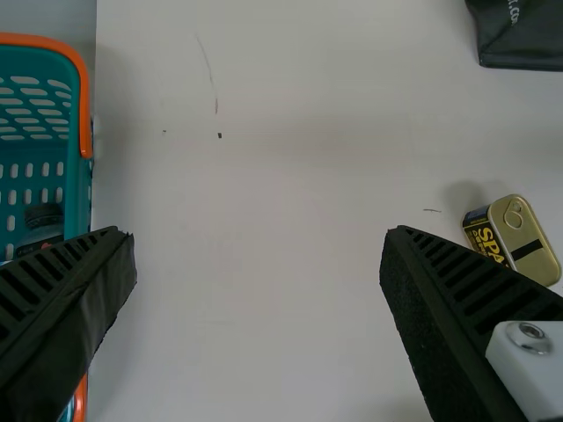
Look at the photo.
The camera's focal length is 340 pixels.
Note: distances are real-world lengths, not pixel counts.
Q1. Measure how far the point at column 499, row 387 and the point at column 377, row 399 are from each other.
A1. about 32.6 centimeters

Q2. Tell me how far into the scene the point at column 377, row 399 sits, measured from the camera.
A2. about 33.9 centimeters

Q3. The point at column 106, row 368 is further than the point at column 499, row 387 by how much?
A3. about 24.3 centimeters

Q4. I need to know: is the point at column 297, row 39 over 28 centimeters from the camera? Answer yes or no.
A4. yes

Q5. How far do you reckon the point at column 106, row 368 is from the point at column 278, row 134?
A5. about 28.4 centimeters

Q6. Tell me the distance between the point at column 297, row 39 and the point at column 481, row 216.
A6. about 29.7 centimeters

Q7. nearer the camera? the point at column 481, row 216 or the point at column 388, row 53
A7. the point at column 481, row 216

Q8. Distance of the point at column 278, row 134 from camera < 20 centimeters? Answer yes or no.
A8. no

